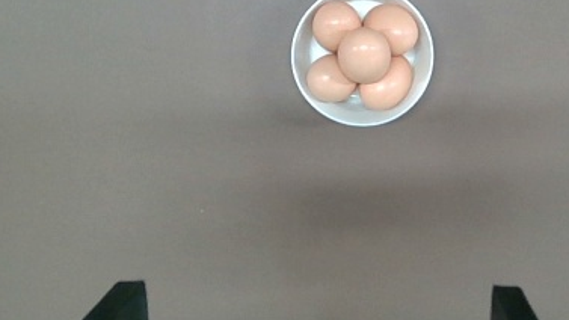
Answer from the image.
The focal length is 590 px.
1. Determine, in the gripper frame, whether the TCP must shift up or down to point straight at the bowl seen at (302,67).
It's up.
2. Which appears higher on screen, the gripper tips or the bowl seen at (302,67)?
In the 2D image, the bowl seen at (302,67) appears higher than the gripper tips.
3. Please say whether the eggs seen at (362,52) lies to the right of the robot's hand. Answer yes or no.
yes
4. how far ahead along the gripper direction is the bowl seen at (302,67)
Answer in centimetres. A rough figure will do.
The bowl seen at (302,67): 35 centimetres.
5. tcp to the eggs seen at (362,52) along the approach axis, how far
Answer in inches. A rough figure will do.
That'd be 12 inches.
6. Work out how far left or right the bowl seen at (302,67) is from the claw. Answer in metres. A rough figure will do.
Something like 0.04 metres to the left.
